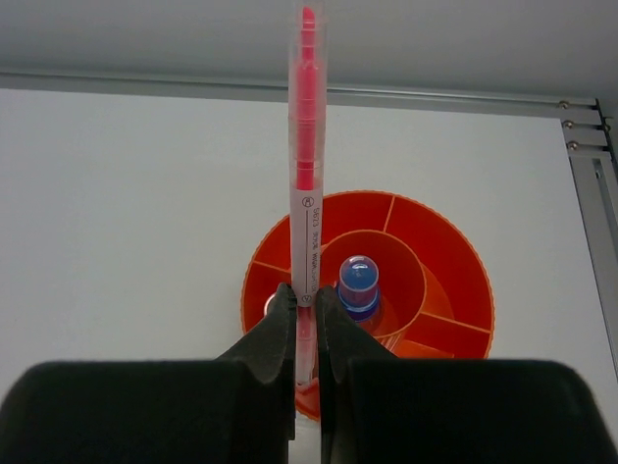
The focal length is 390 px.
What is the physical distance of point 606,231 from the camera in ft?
1.16

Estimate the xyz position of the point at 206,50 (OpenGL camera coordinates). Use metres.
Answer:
(-0.124, 0.219, -0.465)

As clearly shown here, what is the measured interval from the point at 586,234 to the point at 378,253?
0.25 meters

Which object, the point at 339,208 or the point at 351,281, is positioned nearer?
the point at 351,281

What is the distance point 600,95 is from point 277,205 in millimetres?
398

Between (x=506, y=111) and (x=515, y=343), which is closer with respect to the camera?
(x=515, y=343)

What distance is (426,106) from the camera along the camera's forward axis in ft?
1.40

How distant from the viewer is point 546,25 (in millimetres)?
384

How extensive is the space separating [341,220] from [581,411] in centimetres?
24.4

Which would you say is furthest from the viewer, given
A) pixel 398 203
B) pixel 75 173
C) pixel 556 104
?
pixel 556 104

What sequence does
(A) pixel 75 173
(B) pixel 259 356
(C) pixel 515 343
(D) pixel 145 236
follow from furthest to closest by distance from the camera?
(A) pixel 75 173
(D) pixel 145 236
(C) pixel 515 343
(B) pixel 259 356

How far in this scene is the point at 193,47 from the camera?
464mm

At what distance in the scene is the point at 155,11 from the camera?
432mm

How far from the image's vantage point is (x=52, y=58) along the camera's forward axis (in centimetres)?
50.7

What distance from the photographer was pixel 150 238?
0.36 metres

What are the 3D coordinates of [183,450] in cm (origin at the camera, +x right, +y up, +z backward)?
(-1.0, -1.7, -3.0)

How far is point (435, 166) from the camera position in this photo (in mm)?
381

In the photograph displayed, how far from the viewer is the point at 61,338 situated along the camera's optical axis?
0.32 metres

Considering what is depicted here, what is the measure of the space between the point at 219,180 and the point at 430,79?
276 millimetres

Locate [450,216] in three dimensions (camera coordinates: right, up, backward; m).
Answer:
(0.131, 0.014, -0.354)

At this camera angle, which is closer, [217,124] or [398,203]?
[398,203]

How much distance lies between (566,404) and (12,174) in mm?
512

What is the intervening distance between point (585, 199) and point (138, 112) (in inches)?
18.96
